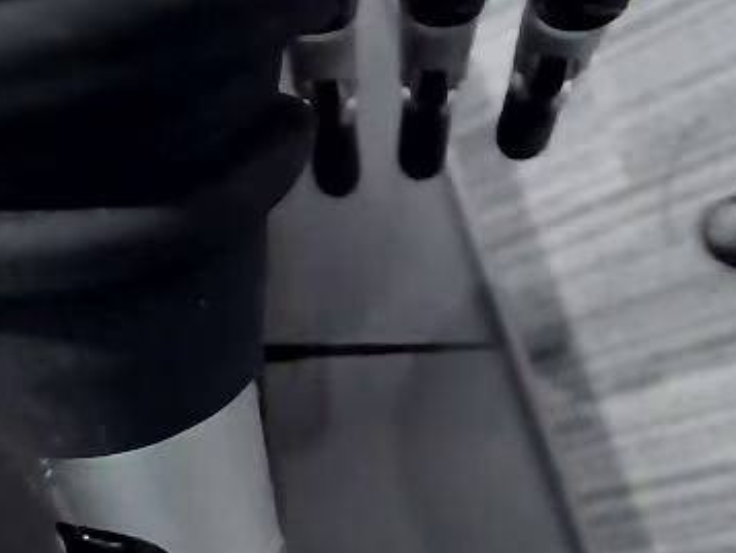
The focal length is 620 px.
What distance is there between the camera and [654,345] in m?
0.59

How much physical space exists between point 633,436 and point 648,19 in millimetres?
412

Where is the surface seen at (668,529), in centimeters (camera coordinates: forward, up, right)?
(57.4, -23.8, 28.3)

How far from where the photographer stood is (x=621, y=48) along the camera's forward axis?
2.050ft

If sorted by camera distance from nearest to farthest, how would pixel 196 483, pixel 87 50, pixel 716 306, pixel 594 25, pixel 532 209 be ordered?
pixel 87 50
pixel 196 483
pixel 594 25
pixel 716 306
pixel 532 209

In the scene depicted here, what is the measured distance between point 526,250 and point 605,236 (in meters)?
0.08

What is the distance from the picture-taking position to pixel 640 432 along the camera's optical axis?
1.945 ft

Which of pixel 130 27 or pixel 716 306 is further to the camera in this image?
pixel 716 306

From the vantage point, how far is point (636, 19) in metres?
0.62

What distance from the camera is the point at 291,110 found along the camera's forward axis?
64 millimetres

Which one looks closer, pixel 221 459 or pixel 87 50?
pixel 87 50

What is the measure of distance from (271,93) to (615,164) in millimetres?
627

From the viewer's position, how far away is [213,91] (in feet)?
0.17

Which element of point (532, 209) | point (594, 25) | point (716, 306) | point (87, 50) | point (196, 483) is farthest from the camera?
point (532, 209)

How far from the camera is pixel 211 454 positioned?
2.74 inches

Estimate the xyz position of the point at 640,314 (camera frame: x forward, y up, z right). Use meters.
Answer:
(0.601, -0.037, 0.267)

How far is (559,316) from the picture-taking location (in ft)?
2.10

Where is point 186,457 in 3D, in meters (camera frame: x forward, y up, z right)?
(0.068, -0.019, -0.019)

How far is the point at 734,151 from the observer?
566mm

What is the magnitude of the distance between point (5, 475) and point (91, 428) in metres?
0.06

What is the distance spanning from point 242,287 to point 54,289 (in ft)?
0.06

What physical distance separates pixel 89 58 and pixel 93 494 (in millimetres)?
44

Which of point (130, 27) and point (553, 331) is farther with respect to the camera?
point (553, 331)
